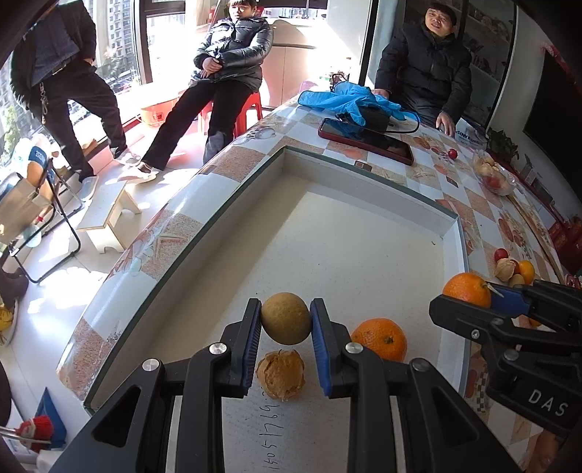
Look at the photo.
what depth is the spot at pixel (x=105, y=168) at 1.151 m, roughly.
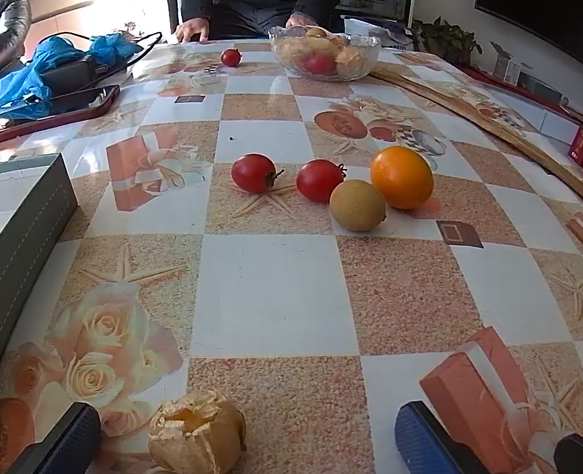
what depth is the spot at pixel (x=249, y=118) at 0.269 m, roughly.
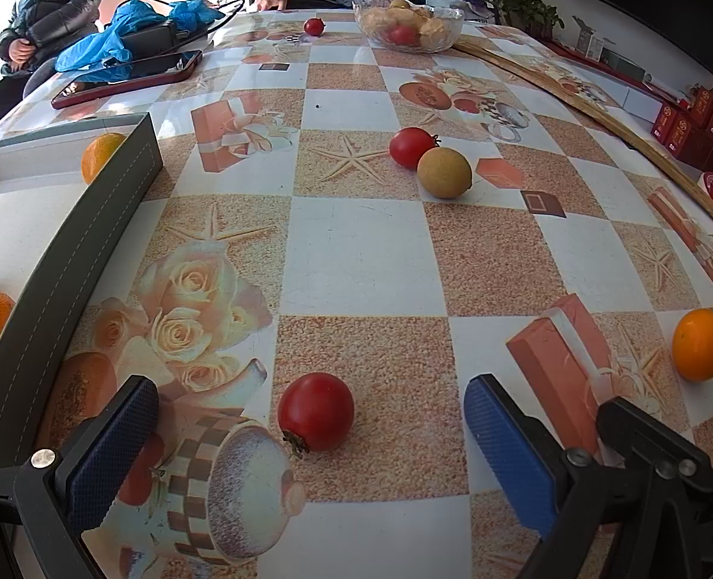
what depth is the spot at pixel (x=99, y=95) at 0.248 m, roughly.
